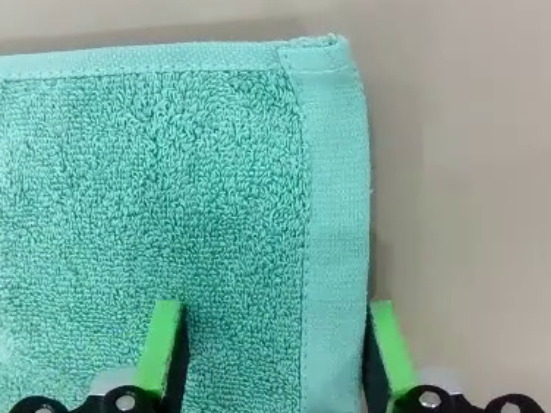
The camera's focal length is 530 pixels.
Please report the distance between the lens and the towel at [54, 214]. Approximately 15.1 centimetres.
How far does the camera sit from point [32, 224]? Approximately 15.2 centimetres.
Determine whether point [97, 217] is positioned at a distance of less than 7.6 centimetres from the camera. No.
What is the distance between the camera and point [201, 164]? Approximately 14.0 centimetres.
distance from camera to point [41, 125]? Approximately 14.5 centimetres.
